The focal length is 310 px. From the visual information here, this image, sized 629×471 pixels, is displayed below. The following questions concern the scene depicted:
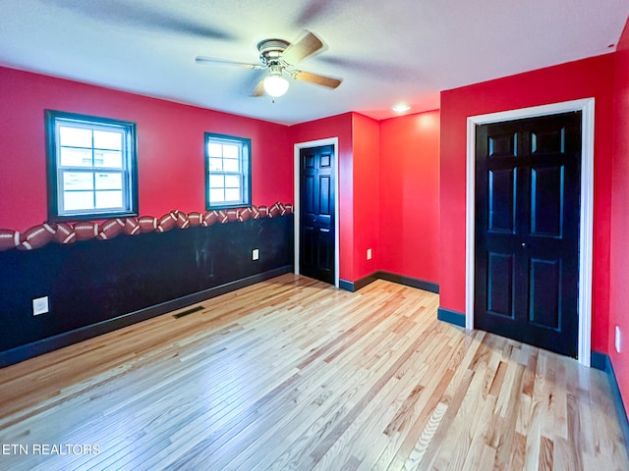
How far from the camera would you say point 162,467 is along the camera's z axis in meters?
1.53

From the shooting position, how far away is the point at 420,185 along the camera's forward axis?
13.4ft

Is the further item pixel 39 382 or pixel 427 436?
pixel 39 382

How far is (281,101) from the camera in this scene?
11.4ft

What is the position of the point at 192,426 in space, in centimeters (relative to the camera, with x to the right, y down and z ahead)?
(-70, 110, 179)

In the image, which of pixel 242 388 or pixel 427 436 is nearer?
pixel 427 436

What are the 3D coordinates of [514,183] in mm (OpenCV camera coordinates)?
(1699, -438, 2658)

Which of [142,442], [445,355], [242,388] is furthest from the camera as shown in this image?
[445,355]

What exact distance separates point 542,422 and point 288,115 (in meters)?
3.90

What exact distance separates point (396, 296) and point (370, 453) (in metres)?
2.47

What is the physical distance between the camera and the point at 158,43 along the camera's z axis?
2.10m

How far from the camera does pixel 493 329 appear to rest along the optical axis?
2.89 meters

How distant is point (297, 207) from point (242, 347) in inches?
102

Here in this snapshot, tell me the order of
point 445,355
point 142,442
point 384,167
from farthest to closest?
point 384,167 → point 445,355 → point 142,442

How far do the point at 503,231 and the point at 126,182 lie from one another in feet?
11.9

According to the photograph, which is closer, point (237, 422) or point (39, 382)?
point (237, 422)

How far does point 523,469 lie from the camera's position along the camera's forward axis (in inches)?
58.8

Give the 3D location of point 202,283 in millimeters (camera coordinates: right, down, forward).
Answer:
(-1376, 588, 3859)

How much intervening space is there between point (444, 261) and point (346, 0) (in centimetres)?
241

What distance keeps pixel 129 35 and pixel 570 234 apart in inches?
136

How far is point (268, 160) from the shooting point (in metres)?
4.56

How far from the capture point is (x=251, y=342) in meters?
2.77

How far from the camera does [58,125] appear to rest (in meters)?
2.74
